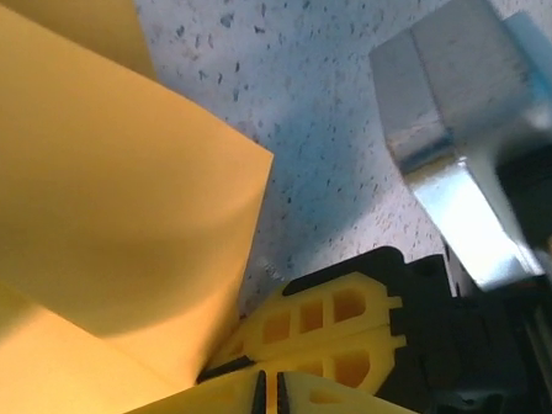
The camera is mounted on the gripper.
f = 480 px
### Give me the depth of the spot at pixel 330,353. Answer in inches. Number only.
4.8

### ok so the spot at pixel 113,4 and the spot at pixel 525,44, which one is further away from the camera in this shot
spot at pixel 113,4

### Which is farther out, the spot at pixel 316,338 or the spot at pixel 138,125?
spot at pixel 316,338

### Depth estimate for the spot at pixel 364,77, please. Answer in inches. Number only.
6.8

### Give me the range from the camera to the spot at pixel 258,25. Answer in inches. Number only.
5.0

